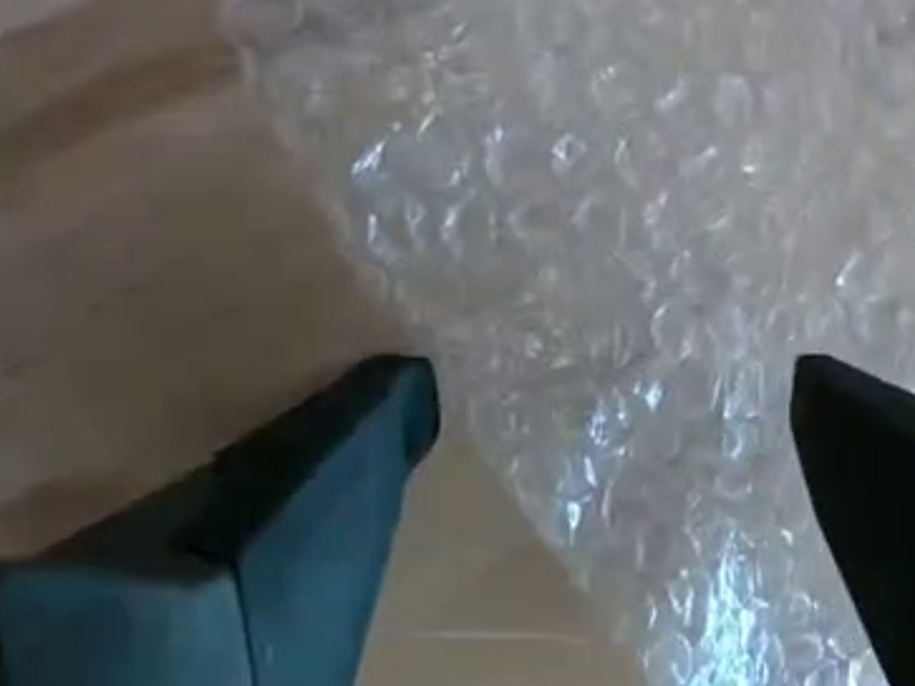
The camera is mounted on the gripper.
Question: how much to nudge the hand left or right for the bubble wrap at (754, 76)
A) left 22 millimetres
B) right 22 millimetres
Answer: B

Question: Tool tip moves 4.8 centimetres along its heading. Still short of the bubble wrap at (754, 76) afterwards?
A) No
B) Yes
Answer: A

